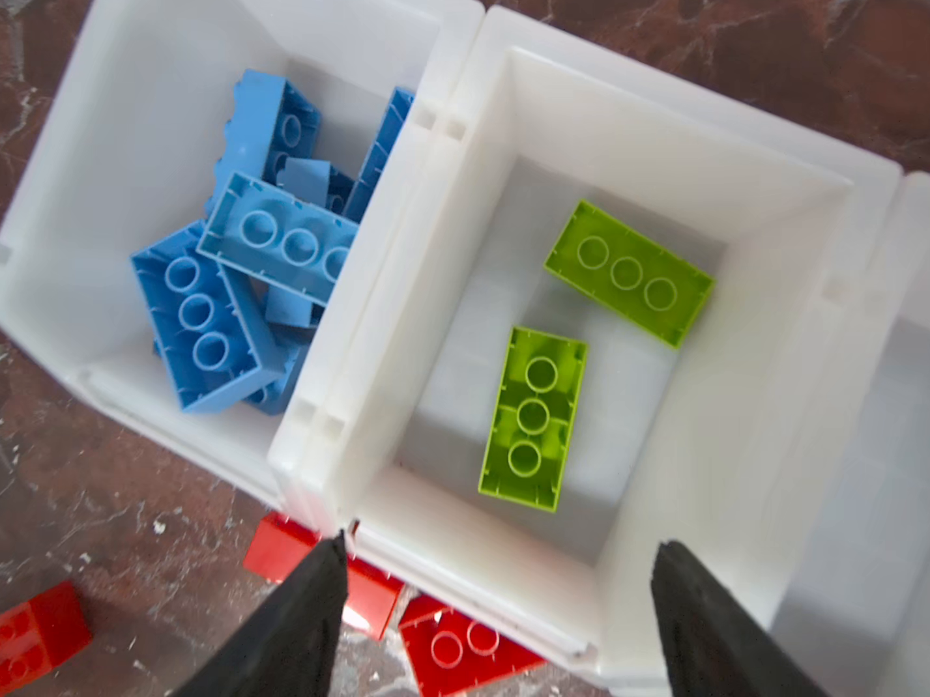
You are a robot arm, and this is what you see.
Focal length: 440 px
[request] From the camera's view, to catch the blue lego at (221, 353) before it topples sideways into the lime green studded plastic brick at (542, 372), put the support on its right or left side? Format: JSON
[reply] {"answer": "right"}
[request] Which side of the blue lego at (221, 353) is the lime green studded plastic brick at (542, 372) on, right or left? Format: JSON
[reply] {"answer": "right"}
